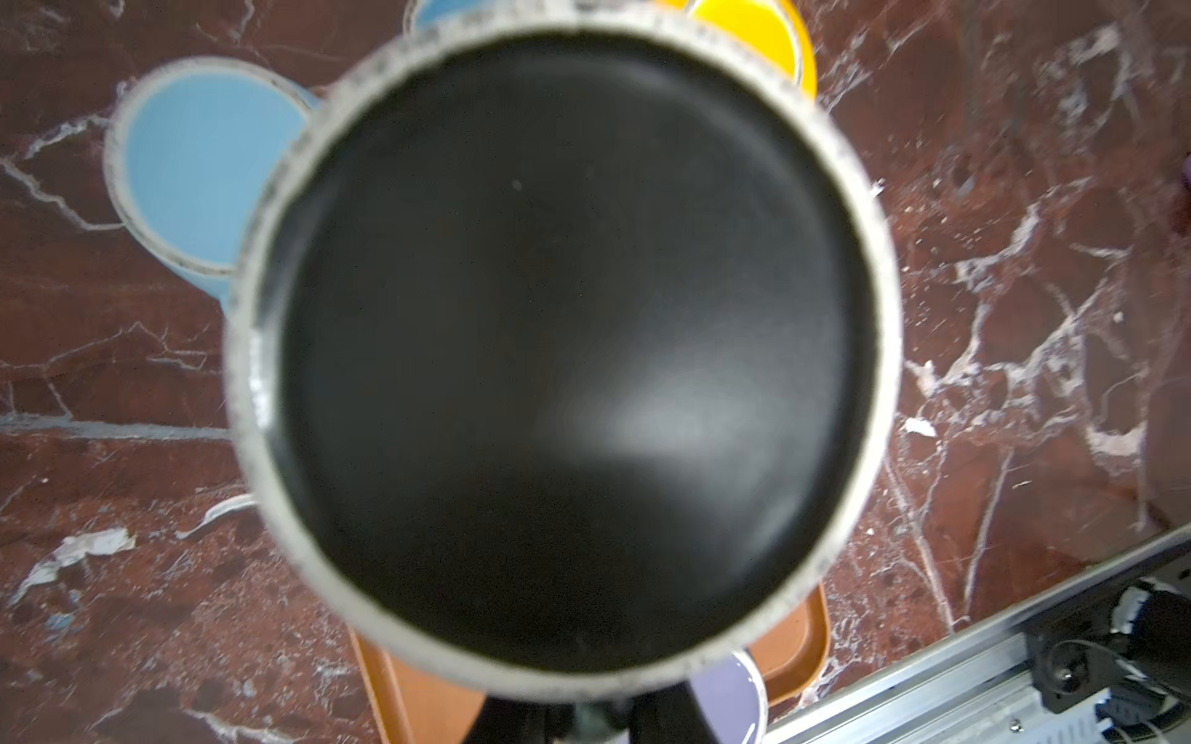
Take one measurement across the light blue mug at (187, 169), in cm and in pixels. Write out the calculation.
Actual size ≈ 5.5 cm
Edge pixels: (150, 252), (237, 60)
Size in pixels = √((237 - 150)² + (252 - 60)²) = 211 px
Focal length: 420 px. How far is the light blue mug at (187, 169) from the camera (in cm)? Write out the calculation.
Distance from the camera = focal length · actual size / size in pixels = 420 · 5.5 / 211 = 10.9 cm
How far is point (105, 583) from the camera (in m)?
0.205
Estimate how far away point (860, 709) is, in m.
0.296
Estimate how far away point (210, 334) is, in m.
0.210
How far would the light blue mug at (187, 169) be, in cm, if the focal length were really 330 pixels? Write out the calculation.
Distance from the camera = focal length · actual size / size in pixels = 330 · 5.5 / 211 = 8.6 cm
